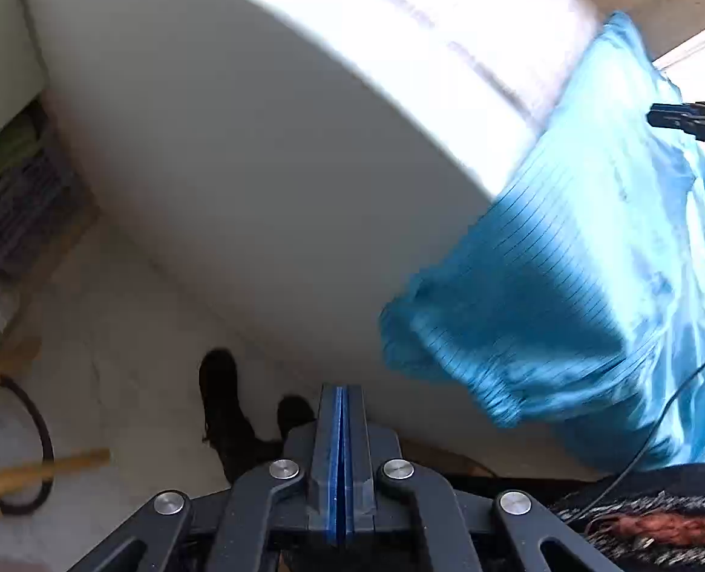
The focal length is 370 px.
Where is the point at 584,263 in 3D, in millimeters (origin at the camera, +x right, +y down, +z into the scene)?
(129, -13, 177)

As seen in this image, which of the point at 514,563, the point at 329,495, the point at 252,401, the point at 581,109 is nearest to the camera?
the point at 514,563

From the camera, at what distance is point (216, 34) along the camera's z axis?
173mm

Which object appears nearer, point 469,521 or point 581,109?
point 469,521

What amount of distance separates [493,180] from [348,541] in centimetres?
16.5

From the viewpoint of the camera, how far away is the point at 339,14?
158 millimetres

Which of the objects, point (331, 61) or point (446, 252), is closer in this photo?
point (331, 61)

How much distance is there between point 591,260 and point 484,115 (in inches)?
3.96

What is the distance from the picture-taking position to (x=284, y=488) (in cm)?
7.4

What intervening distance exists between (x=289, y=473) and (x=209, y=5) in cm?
22.7

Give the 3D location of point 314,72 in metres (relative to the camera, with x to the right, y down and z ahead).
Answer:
(-0.019, -0.109, 0.168)

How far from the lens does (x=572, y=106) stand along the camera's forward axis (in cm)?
20.3

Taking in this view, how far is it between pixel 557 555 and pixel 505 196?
158 millimetres

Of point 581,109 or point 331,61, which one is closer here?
point 331,61

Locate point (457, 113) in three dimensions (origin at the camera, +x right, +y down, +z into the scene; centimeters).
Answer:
(5.4, -8.8, 17.1)

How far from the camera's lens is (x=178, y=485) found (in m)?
0.773

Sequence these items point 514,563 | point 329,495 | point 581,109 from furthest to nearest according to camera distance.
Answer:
point 581,109 > point 329,495 > point 514,563

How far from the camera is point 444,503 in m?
0.067

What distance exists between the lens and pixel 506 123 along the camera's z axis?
18.5cm

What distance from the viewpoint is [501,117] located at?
18.5 cm

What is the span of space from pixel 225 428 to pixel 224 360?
0.567 ft

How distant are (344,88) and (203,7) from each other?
103mm

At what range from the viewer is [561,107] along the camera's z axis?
0.203 m
